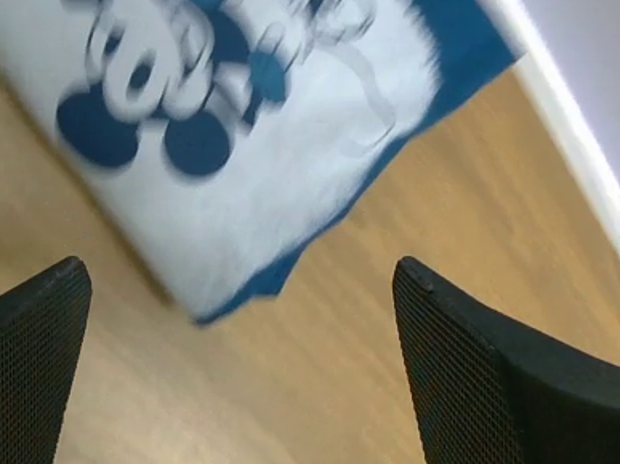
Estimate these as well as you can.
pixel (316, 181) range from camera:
24 centimetres
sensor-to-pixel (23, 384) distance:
11 centimetres
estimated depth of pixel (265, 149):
22 centimetres
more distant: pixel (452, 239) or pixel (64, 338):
Pixel (452, 239)
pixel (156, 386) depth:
24 centimetres
